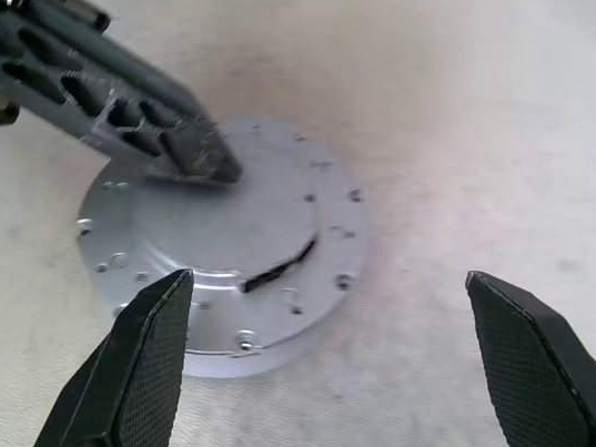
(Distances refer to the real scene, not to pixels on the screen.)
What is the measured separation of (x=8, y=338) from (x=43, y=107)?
8.2 centimetres

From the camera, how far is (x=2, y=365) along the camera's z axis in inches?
5.35

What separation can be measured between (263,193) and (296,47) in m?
0.144

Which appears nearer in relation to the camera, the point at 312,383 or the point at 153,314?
the point at 153,314

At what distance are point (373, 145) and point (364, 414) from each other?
118 millimetres

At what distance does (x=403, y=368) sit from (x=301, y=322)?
4.2cm

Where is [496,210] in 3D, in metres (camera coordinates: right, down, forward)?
(0.084, -0.006, 0.189)

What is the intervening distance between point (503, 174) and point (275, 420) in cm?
14.7

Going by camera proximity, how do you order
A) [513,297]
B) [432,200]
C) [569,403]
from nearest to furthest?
[569,403], [513,297], [432,200]

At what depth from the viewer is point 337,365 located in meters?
0.143

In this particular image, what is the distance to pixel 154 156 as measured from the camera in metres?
0.118

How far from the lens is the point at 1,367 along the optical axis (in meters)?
0.136

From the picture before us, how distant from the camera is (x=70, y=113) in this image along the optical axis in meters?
0.108

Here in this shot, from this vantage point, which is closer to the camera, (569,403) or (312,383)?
(569,403)

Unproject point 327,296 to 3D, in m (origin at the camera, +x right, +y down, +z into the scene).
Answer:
(0.009, 0.022, 0.133)

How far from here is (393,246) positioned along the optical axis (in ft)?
0.562

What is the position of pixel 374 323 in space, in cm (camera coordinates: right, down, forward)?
(2.6, 3.4, 15.2)

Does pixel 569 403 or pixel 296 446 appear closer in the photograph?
pixel 569 403

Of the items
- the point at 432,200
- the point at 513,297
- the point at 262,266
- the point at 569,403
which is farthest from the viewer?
the point at 432,200

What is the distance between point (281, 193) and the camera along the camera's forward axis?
143 mm

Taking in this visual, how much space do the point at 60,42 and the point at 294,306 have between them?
9.1 centimetres

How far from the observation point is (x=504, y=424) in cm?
8.4

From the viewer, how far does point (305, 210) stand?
14.2cm
